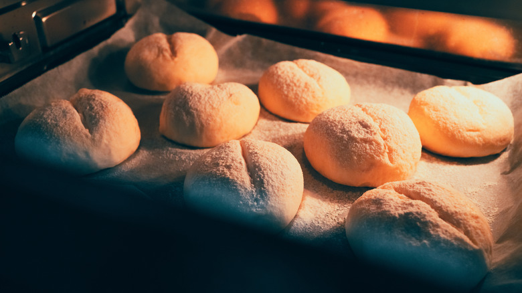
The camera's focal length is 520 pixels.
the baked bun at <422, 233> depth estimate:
31.0 cm.
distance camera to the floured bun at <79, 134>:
39.1 cm.
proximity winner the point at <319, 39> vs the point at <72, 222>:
The point at <72, 222>.
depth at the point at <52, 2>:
44.6 cm.
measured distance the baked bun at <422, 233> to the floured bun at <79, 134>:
25.2 cm.
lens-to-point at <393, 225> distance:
31.8 cm.
